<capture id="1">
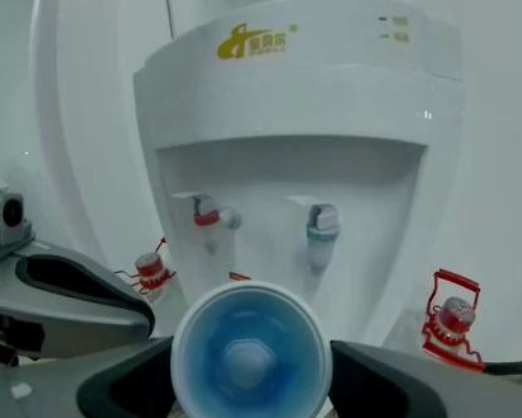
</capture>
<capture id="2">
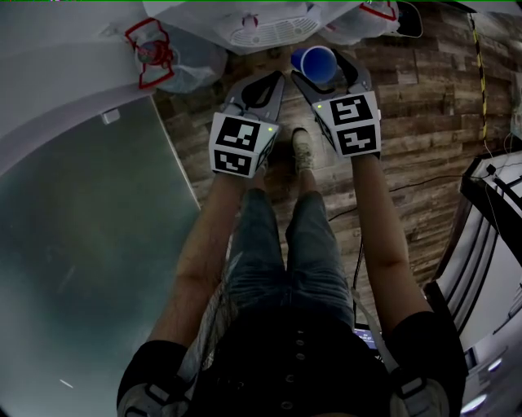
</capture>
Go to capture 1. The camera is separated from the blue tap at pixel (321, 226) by 13.4 centimeters.
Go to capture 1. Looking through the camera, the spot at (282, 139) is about 17.3 centimeters away.
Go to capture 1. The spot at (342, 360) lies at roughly 5.6 centimeters from the camera.
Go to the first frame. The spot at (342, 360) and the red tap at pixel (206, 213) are 15.5 centimeters apart.
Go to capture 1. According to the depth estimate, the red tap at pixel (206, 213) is 17.5 centimeters from the camera.
